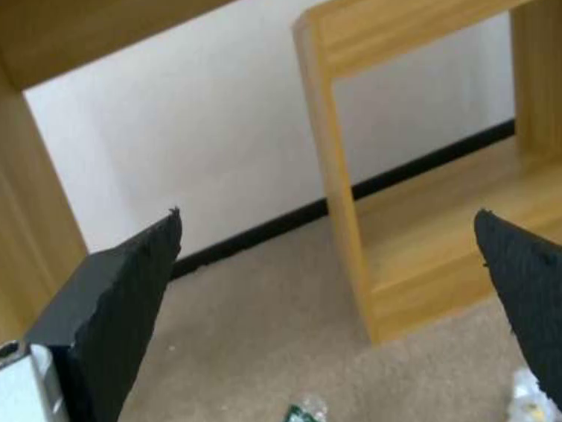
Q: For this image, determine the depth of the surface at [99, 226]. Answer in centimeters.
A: 124.9 centimeters
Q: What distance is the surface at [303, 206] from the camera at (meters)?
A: 1.259 meters
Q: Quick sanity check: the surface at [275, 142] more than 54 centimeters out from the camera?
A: yes
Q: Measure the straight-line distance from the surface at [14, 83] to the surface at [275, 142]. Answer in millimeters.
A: 684 millimeters
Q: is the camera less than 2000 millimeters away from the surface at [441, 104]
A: yes
